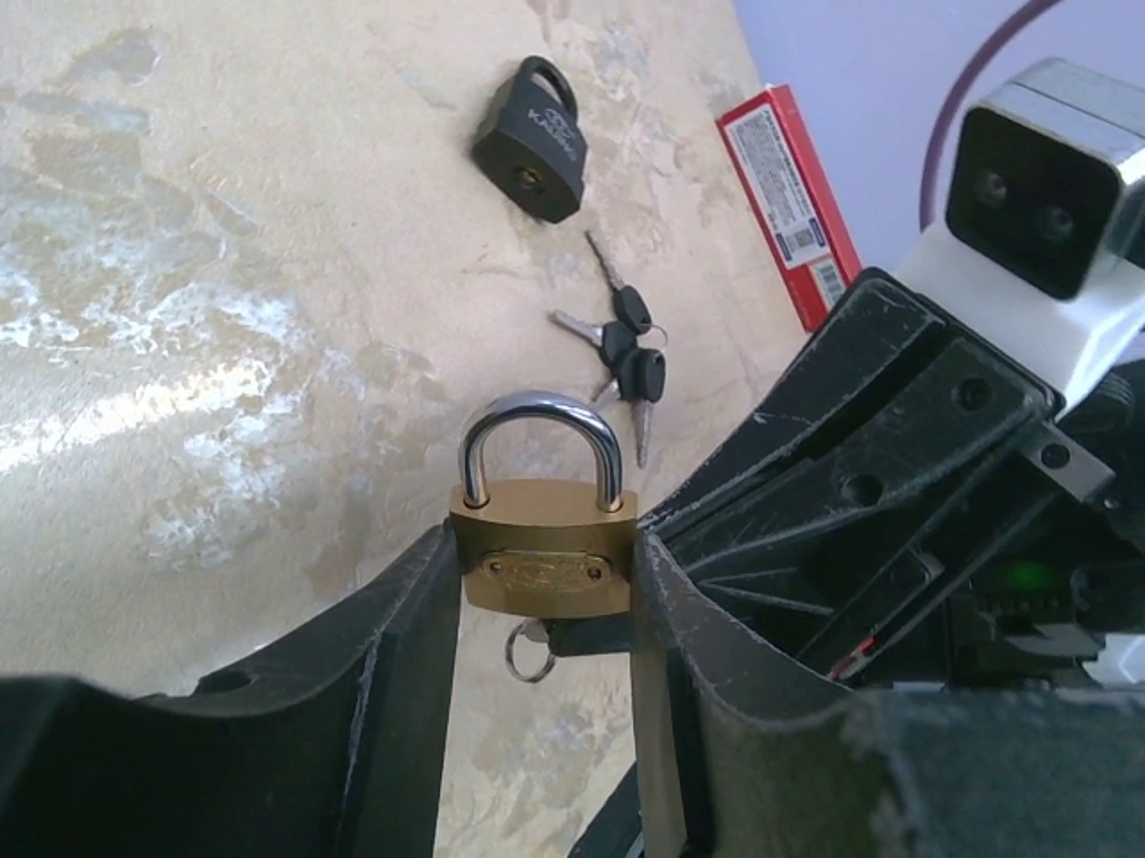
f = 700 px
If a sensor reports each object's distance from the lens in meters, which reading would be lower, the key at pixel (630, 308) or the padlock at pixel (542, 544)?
the padlock

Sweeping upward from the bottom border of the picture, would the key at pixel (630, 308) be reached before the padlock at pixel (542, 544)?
no

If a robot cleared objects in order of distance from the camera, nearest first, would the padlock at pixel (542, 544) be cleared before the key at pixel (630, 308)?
yes

